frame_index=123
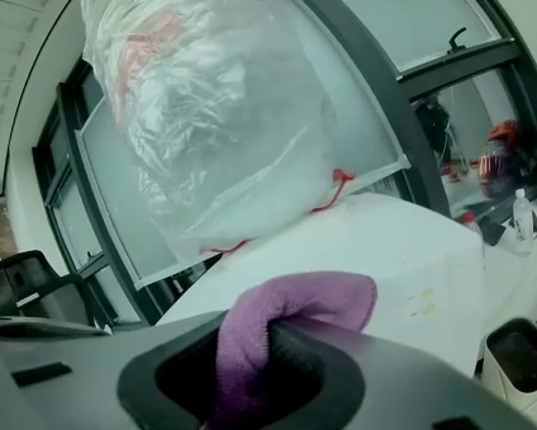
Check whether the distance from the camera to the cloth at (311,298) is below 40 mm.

no

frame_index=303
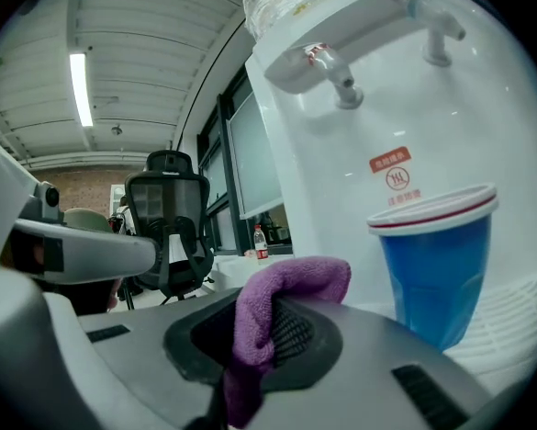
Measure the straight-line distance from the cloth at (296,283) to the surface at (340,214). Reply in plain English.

distance from the cloth at (296,283) to the surface at (340,214) is roughly 76 mm

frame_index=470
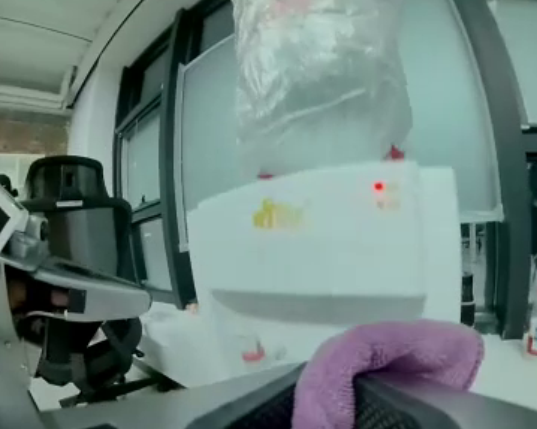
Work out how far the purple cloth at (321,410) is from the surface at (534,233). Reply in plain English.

The segment joining the purple cloth at (321,410) and the surface at (534,233) has a length of 937 mm.

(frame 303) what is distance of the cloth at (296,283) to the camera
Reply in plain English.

The cloth at (296,283) sits 84 mm from the camera.

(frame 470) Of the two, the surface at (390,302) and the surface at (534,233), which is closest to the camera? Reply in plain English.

Of the surface at (390,302) and the surface at (534,233), the shallower in depth is the surface at (390,302).

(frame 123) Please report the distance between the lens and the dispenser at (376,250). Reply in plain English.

The distance between the lens and the dispenser at (376,250) is 124 mm.

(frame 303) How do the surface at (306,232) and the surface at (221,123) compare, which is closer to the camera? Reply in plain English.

Of the two, the surface at (306,232) and the surface at (221,123), the one nearest the camera is the surface at (306,232).

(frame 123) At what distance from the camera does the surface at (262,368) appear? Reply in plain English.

Along the camera's viewing axis, the surface at (262,368) is 74 mm out.

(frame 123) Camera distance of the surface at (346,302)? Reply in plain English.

Relative to the camera, the surface at (346,302) sits at a depth of 89 mm.

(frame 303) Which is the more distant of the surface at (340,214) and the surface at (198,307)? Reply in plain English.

Of the surface at (340,214) and the surface at (198,307), the more remote from the camera is the surface at (340,214).

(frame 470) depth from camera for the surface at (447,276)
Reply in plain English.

In camera coordinates, the surface at (447,276) has a depth of 126 mm.

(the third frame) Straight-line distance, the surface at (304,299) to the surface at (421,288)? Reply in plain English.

The distance from the surface at (304,299) to the surface at (421,288) is 127 mm.

